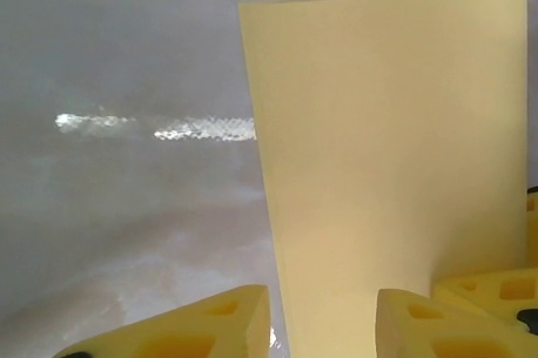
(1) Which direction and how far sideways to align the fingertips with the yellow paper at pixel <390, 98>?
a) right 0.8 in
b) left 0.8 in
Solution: a) right 0.8 in
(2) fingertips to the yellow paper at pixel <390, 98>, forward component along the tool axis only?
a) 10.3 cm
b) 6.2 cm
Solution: b) 6.2 cm
